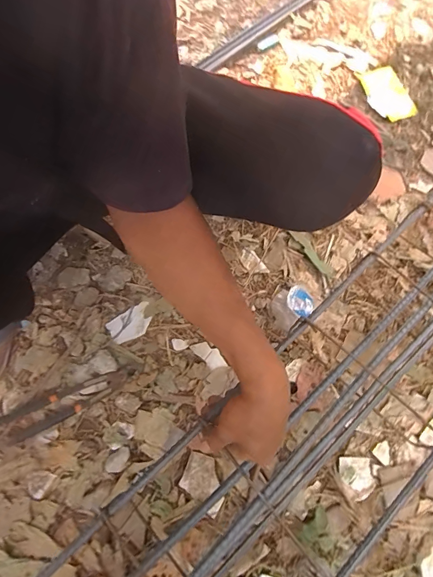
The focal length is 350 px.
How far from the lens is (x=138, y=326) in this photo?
0.619 meters

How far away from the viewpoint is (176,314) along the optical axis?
2.072ft

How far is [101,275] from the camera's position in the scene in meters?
0.650

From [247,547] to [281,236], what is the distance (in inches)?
20.31

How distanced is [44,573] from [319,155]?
19.42 inches

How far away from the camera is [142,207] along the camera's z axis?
0.316m

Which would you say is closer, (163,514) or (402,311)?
(163,514)

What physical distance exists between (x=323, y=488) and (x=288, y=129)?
1.738ft

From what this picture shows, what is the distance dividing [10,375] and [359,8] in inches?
45.54

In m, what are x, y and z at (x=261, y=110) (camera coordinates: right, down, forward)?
(0.039, -0.152, 0.296)

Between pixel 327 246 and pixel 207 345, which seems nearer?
pixel 207 345

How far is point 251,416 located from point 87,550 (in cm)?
35.9

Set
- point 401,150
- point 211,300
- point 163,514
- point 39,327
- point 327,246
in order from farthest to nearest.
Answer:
point 401,150 → point 327,246 → point 39,327 → point 163,514 → point 211,300

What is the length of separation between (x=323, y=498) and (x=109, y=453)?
1.123 ft

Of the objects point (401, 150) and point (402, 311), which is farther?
point (401, 150)

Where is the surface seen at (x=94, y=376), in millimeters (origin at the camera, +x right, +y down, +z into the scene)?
(-203, 147, 598)

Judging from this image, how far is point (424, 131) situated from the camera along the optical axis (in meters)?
0.777

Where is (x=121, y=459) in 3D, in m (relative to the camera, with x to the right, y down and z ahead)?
(-0.147, 0.267, 0.555)

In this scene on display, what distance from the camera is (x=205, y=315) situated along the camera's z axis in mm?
344

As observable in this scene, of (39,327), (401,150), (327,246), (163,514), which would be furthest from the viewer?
(401,150)

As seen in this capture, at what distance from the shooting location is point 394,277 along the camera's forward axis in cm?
66.2

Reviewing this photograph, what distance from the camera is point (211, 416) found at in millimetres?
433

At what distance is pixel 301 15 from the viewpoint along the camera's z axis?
0.855m
